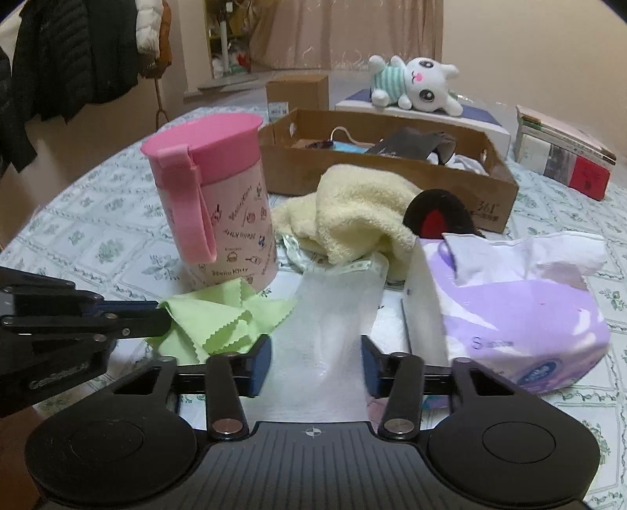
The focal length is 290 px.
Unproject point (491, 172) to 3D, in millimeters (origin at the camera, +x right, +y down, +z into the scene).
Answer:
(249, -138, 336)

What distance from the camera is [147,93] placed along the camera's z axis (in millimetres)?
1223

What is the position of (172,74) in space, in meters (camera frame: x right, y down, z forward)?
(-0.864, -1.217, 1.356)

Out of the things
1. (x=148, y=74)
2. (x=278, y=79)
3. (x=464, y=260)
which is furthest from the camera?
(x=148, y=74)

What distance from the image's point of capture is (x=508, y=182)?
24.8 centimetres

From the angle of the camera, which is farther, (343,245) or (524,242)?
(343,245)

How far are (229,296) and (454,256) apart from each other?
160 millimetres

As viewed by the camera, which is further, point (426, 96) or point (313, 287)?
point (426, 96)

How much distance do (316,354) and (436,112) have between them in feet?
1.741

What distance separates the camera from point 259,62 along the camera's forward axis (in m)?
1.853

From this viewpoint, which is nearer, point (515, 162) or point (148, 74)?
point (515, 162)

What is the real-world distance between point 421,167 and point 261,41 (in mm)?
2253

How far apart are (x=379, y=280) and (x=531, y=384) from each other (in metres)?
0.143

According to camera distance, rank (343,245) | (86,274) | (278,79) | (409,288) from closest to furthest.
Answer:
1. (409,288)
2. (343,245)
3. (86,274)
4. (278,79)

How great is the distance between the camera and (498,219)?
0.917ft

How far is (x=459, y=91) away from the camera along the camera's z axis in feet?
3.432

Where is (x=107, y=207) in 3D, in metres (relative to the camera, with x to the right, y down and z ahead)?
(-0.322, -0.101, 0.372)

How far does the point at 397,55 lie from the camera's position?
1540mm

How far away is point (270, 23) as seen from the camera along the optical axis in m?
1.598

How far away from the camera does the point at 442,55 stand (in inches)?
37.76

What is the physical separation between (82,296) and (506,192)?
1.236 ft

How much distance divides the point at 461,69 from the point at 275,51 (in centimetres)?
146.1

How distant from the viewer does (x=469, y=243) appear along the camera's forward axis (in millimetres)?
161
